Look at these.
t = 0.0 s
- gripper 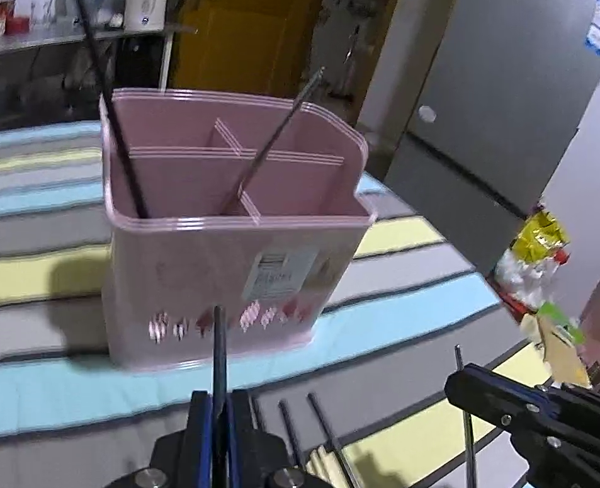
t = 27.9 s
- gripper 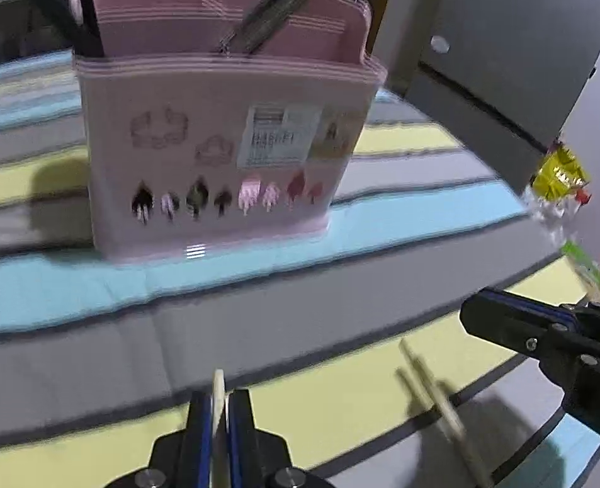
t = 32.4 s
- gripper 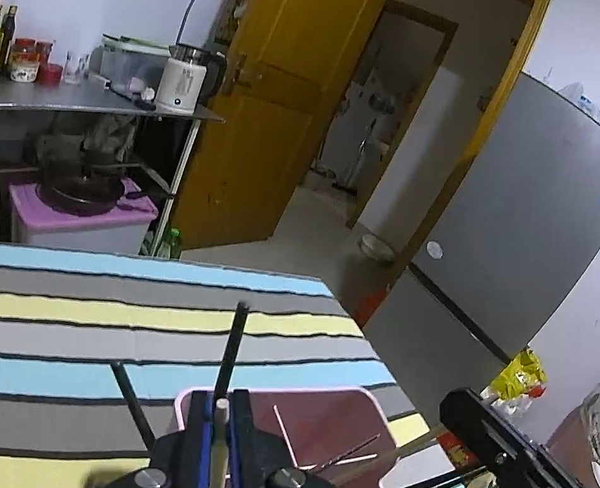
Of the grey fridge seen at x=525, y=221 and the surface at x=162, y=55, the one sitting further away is the surface at x=162, y=55.
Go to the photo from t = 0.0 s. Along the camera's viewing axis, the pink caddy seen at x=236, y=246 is 18.3 cm out.
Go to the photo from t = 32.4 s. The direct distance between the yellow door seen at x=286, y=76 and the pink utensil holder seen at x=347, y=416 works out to 163.9 cm.
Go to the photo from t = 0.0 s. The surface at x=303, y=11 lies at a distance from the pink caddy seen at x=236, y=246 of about 207.5 cm.
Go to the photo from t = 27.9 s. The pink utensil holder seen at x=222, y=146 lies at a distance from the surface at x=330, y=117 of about 5.5 cm.
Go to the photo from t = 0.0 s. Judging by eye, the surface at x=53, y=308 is 22.0 cm from the camera.
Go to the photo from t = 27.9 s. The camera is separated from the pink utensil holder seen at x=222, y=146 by 17.2 cm.
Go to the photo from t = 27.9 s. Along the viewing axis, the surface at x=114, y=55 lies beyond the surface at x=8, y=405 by 3.3 cm.
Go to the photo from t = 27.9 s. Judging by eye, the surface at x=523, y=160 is 102.8 cm from the camera.
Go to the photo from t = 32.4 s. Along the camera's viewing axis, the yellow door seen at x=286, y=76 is 164.6 cm out.
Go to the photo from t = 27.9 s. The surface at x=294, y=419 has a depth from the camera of 16.0 cm.
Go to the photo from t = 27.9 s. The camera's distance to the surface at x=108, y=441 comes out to 12.7 cm.
